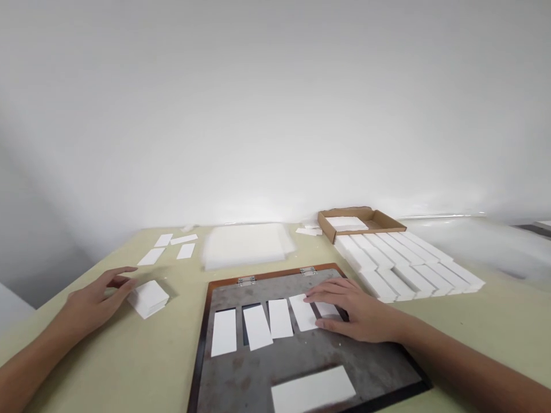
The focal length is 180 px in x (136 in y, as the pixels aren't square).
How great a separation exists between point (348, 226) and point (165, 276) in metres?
0.592

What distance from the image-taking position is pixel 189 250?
1.816 ft

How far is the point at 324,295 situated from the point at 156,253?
482 millimetres

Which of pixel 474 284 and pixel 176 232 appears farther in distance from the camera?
pixel 176 232

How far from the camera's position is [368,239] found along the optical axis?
0.523 m

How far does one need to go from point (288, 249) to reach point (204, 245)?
260mm

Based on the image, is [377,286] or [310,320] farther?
[377,286]

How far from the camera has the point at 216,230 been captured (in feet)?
2.149

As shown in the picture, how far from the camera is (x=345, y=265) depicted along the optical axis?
18.72 inches

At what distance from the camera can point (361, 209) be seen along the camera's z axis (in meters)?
0.694

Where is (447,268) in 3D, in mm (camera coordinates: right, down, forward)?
(414, 199, 411)

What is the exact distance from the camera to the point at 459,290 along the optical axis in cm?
37.3

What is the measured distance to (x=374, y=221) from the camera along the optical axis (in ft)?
2.390

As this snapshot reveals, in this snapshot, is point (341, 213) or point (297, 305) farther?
point (341, 213)

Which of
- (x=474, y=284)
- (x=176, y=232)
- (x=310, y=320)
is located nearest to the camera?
(x=310, y=320)

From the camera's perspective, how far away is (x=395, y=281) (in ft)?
1.268

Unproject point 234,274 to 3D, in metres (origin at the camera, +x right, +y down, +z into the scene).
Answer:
(-0.098, 0.219, 0.450)

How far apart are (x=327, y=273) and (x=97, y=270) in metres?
0.577

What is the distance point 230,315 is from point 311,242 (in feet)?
1.098

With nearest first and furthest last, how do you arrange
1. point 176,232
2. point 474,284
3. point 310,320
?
point 310,320, point 474,284, point 176,232

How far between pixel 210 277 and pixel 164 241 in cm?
26.7

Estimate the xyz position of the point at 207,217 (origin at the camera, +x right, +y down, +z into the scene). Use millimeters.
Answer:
(-265, 57, 738)

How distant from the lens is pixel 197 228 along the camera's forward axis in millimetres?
679
